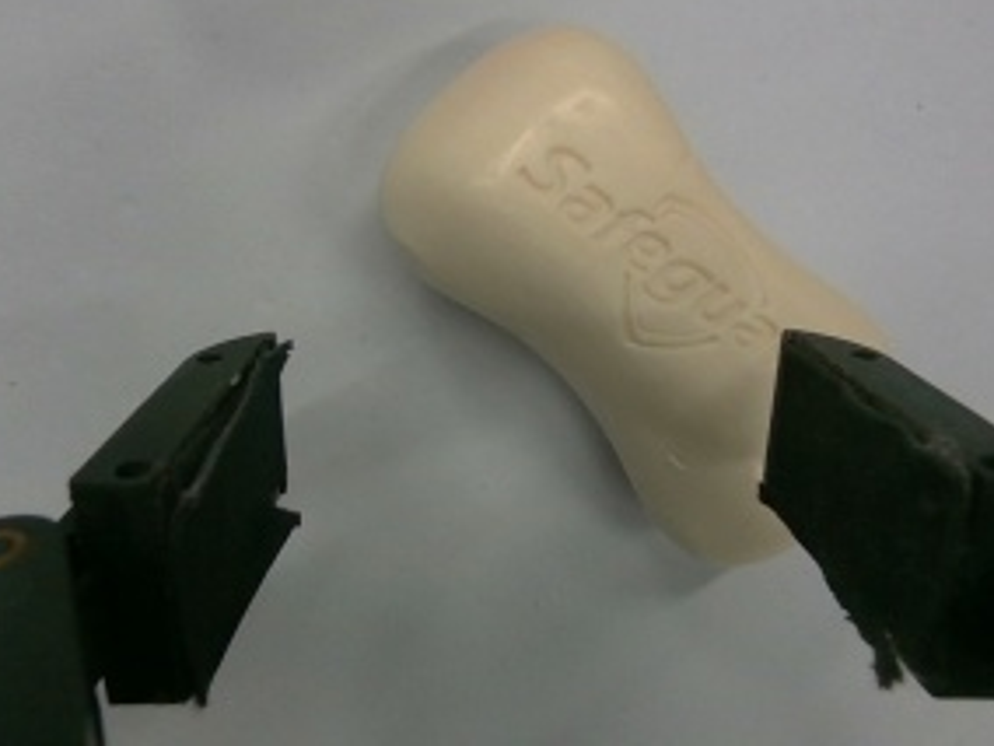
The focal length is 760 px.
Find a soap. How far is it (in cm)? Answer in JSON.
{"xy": [558, 211], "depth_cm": 11.7}
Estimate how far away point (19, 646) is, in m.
0.05
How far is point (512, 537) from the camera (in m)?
0.14
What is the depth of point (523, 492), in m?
0.14
